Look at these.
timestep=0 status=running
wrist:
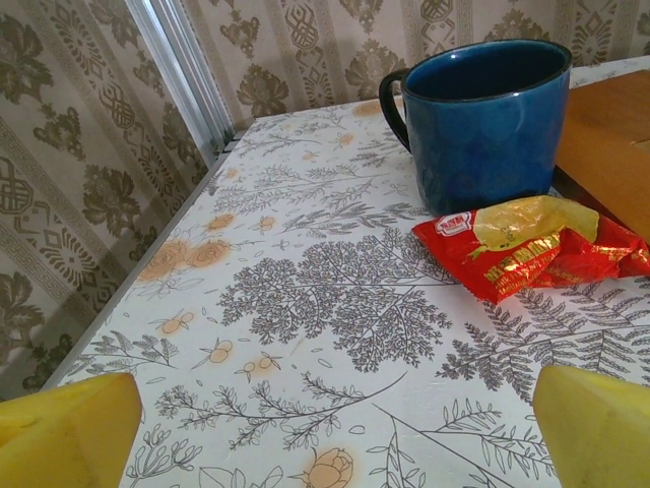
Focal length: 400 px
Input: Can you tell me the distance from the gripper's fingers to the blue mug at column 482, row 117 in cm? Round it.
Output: about 16 centimetres
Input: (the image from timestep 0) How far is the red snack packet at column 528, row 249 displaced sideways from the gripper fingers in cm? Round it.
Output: right by 9 centimetres
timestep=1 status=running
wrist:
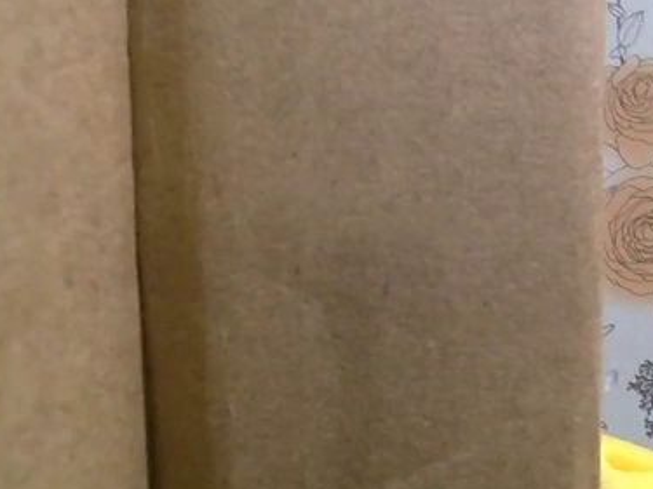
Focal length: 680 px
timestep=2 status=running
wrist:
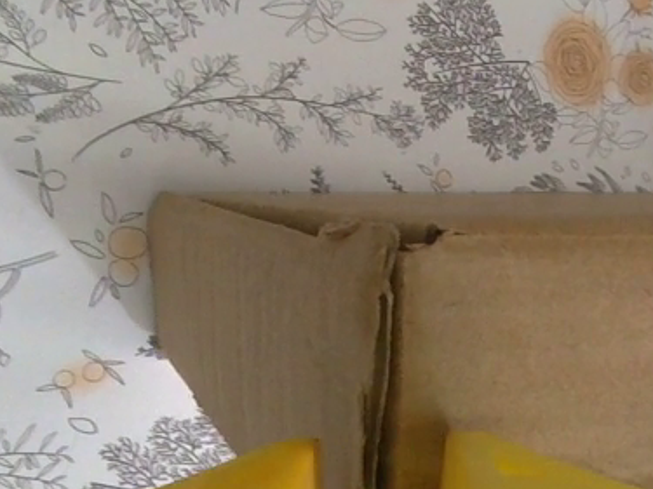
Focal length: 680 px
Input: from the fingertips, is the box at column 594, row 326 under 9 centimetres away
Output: yes
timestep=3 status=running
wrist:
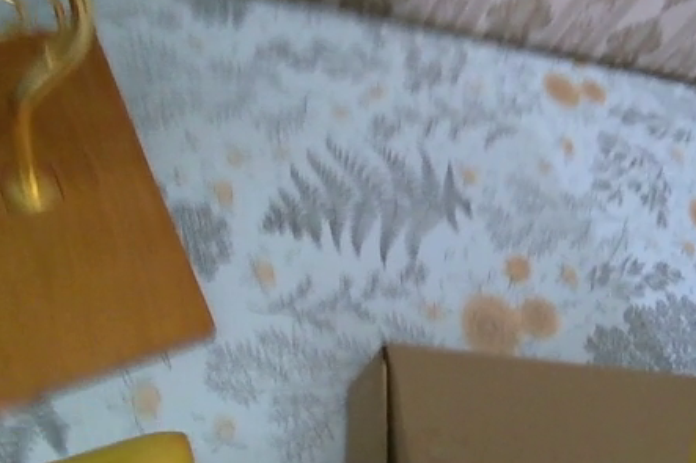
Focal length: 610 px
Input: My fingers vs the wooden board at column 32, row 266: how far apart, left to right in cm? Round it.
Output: left by 20 centimetres
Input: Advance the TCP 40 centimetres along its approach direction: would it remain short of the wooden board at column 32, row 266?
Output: no
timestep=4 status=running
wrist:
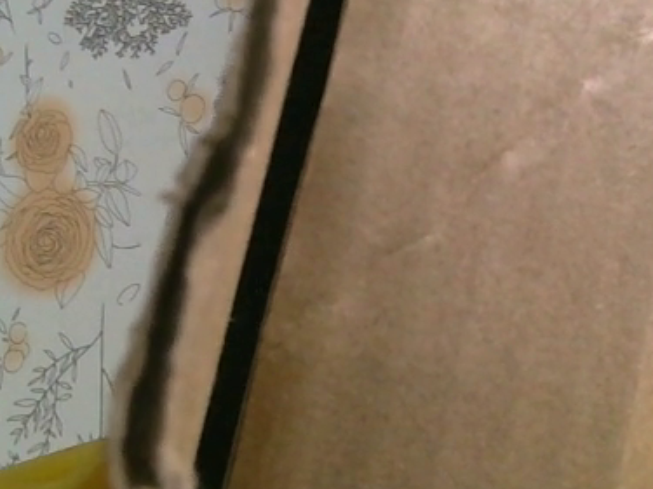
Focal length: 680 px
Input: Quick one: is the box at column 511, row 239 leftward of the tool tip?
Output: no
